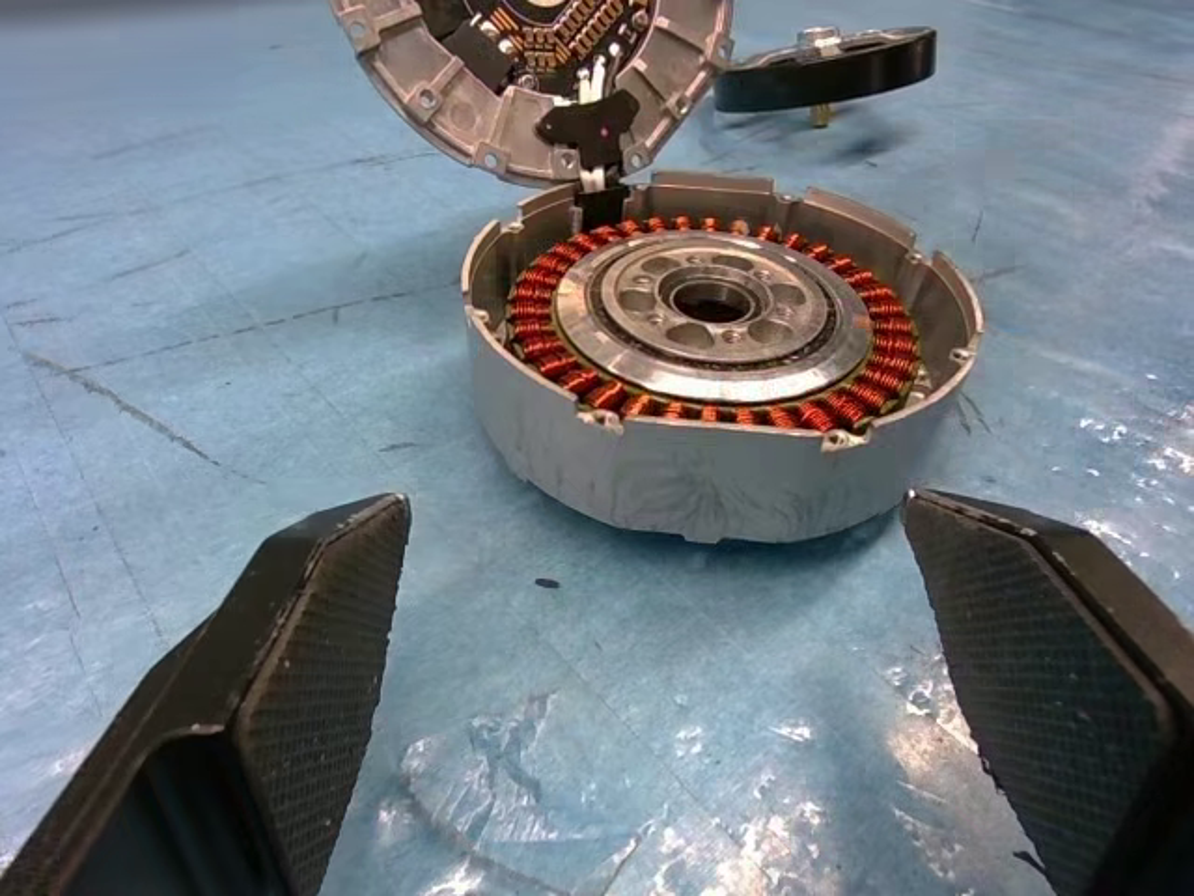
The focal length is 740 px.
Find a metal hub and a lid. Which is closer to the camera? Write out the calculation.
Metal hub: at (790, 346), depth ≈ 13.2 cm
Lid: at (536, 92), depth ≈ 16.0 cm
Compare the depths: 13.2 < 16.0
Closer to the camera: metal hub
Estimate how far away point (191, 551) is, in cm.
12.8
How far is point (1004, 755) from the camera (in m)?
0.08
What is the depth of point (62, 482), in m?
0.14
